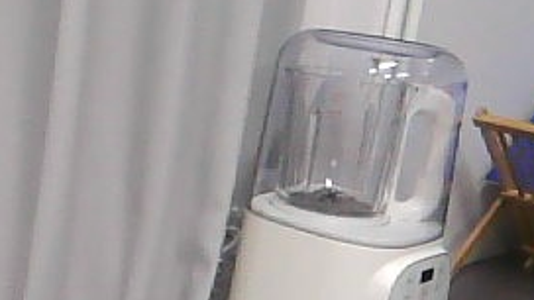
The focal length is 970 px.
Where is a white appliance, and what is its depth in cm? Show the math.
Position in the image: (340, 265)
Edge pixels: (253, 192), (442, 226)
Span in the image = sqrt((442 - 253)**2 + (226 - 192)**2) = 192 px
Physical span ~ 21.1 cm
Depth = focal length * physical span / span in the image = 970 * 21.1 / 192 = 106.6 cm
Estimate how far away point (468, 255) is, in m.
1.54
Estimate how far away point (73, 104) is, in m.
0.86
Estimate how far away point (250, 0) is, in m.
0.99
